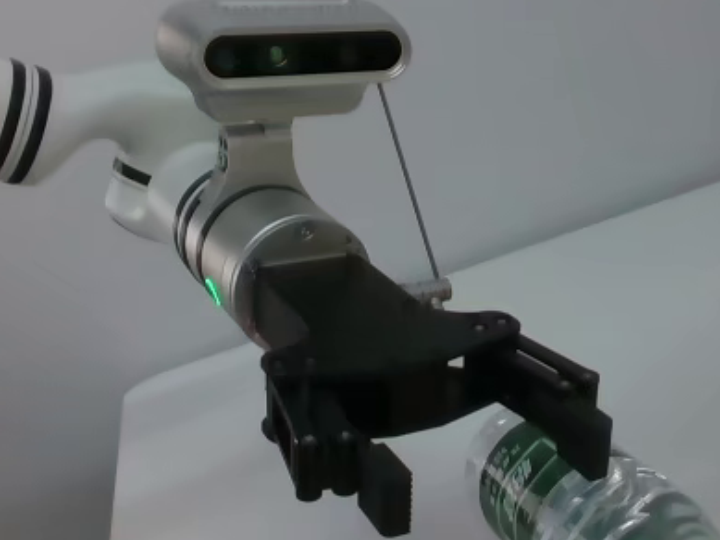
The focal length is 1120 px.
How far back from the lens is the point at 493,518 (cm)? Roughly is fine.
46
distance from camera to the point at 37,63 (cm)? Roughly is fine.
82
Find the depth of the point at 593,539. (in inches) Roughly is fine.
15
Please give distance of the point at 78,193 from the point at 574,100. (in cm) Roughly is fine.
39
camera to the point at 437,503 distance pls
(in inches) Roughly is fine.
21
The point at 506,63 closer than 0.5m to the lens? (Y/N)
N
